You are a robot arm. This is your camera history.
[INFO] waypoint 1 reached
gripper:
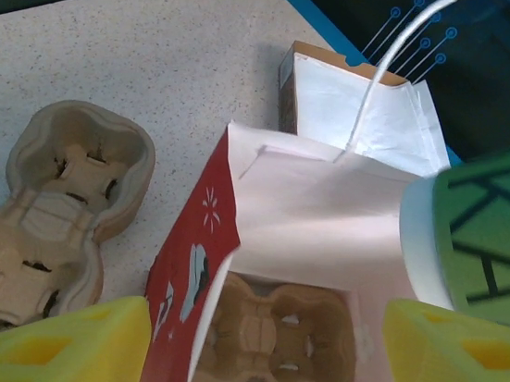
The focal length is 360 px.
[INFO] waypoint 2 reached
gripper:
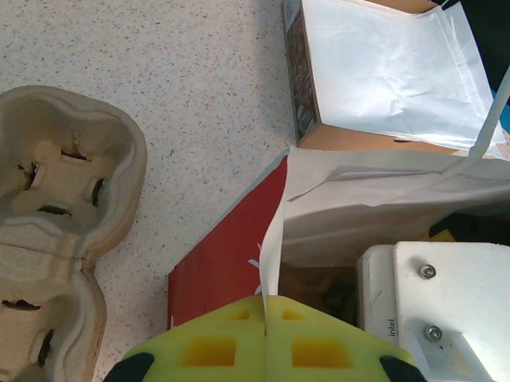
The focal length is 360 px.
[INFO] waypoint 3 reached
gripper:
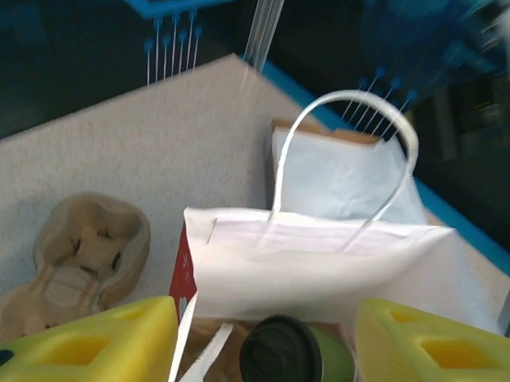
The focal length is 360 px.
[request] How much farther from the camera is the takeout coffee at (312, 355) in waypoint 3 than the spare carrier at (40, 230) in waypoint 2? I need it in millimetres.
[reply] 108
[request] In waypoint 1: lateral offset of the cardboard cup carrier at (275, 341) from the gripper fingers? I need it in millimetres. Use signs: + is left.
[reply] -9
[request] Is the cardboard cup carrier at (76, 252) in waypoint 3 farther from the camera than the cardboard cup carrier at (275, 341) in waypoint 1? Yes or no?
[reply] yes
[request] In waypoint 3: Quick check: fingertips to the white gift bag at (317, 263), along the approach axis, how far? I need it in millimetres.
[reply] 181
